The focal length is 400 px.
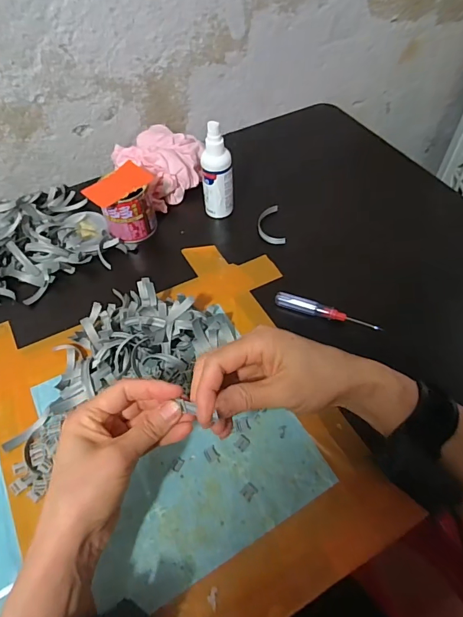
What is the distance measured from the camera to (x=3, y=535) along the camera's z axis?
340 mm

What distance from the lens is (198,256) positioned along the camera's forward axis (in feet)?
1.725

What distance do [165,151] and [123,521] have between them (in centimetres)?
45.7

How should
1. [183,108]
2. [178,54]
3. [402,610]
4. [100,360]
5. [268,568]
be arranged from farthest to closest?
[402,610], [183,108], [178,54], [100,360], [268,568]

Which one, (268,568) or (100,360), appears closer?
(268,568)

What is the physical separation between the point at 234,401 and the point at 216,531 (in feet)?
0.425

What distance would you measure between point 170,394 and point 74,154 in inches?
17.57

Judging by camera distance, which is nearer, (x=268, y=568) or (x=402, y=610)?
(x=268, y=568)

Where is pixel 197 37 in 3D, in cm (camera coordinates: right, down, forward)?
(-4.7, -37.8, 56.2)

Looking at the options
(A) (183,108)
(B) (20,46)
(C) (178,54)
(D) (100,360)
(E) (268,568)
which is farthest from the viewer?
(A) (183,108)

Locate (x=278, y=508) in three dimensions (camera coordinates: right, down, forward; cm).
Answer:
(4.1, 17.4, 35.1)

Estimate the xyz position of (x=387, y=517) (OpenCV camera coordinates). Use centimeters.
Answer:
(12.9, 17.3, 33.5)

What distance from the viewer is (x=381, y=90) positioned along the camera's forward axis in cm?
81.5

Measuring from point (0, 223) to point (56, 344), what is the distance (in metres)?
0.200

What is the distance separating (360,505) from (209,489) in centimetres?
13.3

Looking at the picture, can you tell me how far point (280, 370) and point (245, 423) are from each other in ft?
0.384

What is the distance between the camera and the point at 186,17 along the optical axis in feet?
1.765

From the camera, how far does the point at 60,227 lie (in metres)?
0.540

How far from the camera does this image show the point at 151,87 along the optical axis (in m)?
0.579

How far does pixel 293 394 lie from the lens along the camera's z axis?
0.296 m

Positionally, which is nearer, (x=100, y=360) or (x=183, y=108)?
(x=100, y=360)

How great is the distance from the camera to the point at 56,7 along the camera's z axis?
0.465m

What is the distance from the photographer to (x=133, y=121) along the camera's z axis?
599mm
